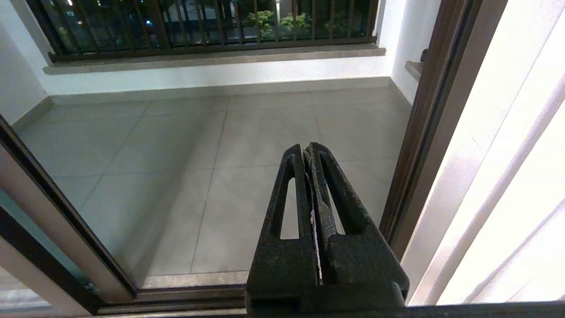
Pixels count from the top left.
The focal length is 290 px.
- distance from camera to pixel <480, 52>: 19 in
- pixel <494, 80> distance from lens: 18 in
- lens-to-pixel <495, 108> distance: 19 in
- pixel <519, 33> z-depth: 16 in
- pixel <373, 122> vs pixel <355, 179> closest: pixel <355, 179>
- straight-line distance pixel <475, 111> to pixel <480, 52>: 4 in
- range to pixel <475, 111>: 21 in
